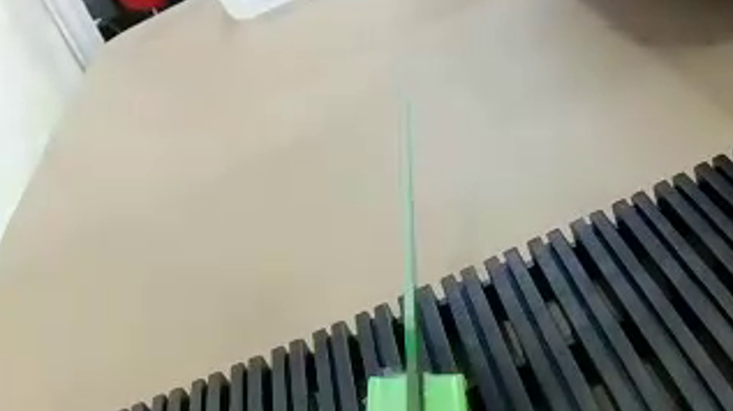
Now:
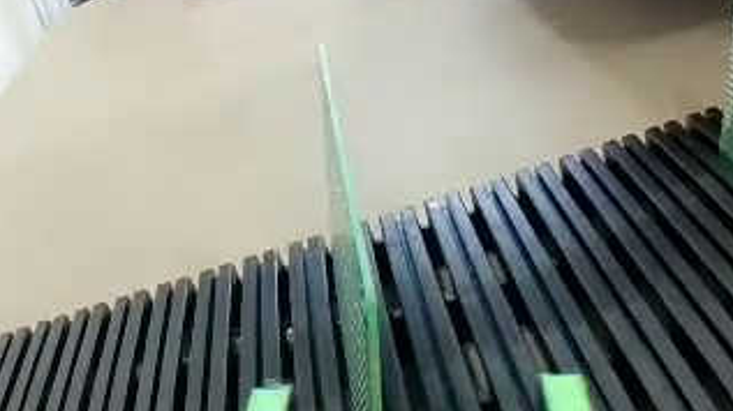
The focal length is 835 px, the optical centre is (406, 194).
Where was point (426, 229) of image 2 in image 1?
[533, 269]
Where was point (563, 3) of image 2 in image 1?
[624, 3]
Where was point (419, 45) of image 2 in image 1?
[480, 61]
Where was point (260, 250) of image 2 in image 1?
[365, 300]
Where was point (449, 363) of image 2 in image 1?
out of view
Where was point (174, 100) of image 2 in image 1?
[238, 138]
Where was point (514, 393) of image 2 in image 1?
out of view
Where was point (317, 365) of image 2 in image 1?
out of view
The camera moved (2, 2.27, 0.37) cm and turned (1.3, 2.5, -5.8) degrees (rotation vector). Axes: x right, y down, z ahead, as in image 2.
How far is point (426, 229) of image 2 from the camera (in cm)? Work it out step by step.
In image 1: (533, 269)
Lens distortion: small
Without the rotation = (533, 269) rotated by (-1.3, -2.5, 5.8) degrees = (487, 298)
Shift in y = 298 - 229 = 69 px
Pixels from centre = 298 - 194 = 104 px
Depth = (focal length * move down - pixels from centre * move ahead) / shift = (835 * 2.27 - 104 * 0.37) / 69 = (1895.45 - 38.48) / 69 = 1856.97 / 69 = 26.9 cm
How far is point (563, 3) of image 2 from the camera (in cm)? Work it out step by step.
In image 1: (624, 3)
Lens distortion: too large to triangulate
Estimated depth ≈ 45.1 cm
